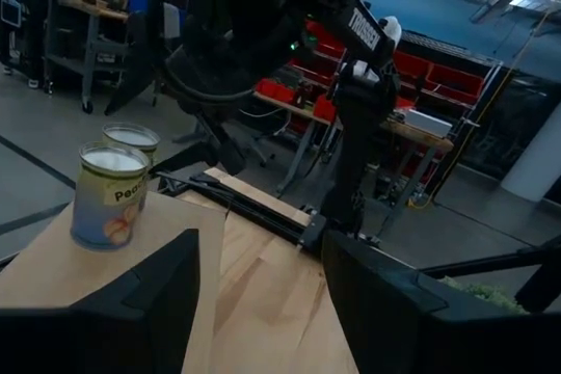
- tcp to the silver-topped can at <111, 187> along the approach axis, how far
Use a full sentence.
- The fingertips would draw level with the silver-topped can at <111, 187> after a forward move of 20.3 cm.
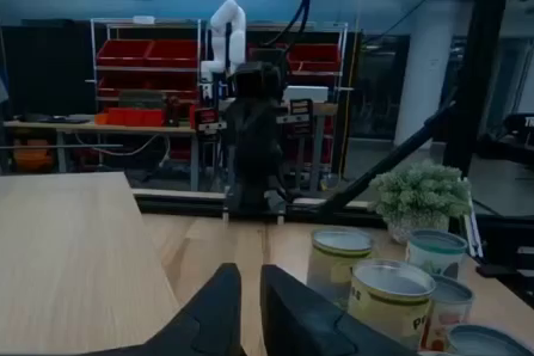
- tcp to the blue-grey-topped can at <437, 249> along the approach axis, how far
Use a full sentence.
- The fingertips would draw level with the blue-grey-topped can at <437, 249> after a forward move of 31.6 cm.
